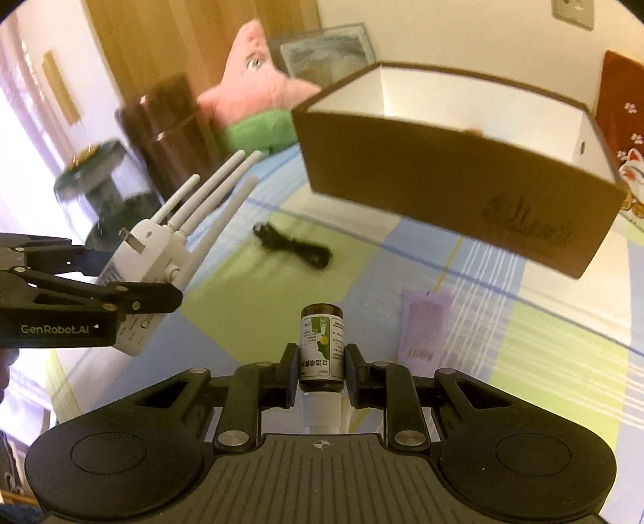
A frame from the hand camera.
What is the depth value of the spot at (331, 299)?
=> 27.7 cm
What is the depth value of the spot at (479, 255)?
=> 27.4 cm
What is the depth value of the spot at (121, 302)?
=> 12.9 cm
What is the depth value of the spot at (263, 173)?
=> 43.7 cm
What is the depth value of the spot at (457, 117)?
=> 39.8 cm
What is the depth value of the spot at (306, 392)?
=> 12.5 cm
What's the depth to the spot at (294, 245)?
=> 31.0 cm
